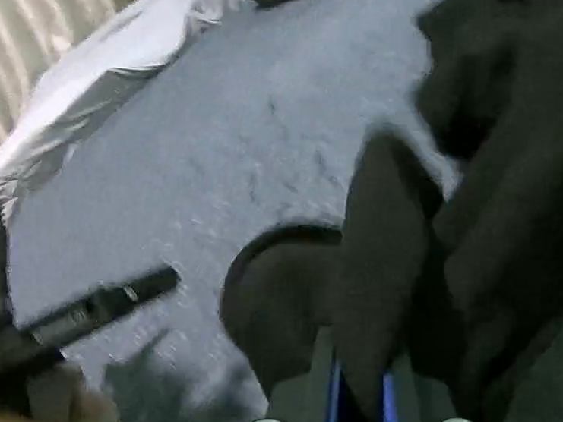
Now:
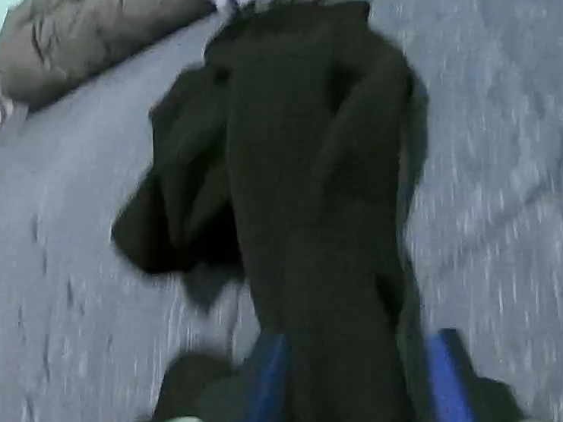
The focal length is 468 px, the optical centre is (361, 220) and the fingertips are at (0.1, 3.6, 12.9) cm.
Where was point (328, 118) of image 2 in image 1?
out of view
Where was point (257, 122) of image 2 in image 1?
[553, 37]
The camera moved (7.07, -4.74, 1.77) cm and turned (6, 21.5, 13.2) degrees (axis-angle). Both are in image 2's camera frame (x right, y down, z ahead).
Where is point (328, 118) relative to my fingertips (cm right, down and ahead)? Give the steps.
Match in image 1: out of view, so can't triangulate
Depth by eye ≈ 29.7 cm
Right of the camera = (x − centre x) × depth ÷ focal length = (328 − 361) × 29.7 ÷ 468 = -2.1 cm
Down from the camera = (y − centre y) × depth ÷ focal length = (118 − 220) × 29.7 ÷ 468 = -6.5 cm
Offset = (right, down, depth) − fingertips = (-2.1, -6.5, 29.7) − (0.1, 3.6, 12.9) = (-2.2, -10.1, 16.8) cm
Would closing now pinch that exact spot? no
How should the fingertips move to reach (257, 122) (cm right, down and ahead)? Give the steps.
Match in image 1: (553, 37)
Lens distortion: too large to triangulate
Depth by eye ≈ 28.2 cm
Right of the camera ≈ -6.5 cm
Down from the camera ≈ -6.1 cm
Offset = (right, down, depth) − fingertips = (-6.5, -6.1, 28.2) − (0.1, 3.6, 12.9) = (-6.6, -9.7, 15.3) cm
Would closing now pinch that exact spot? no
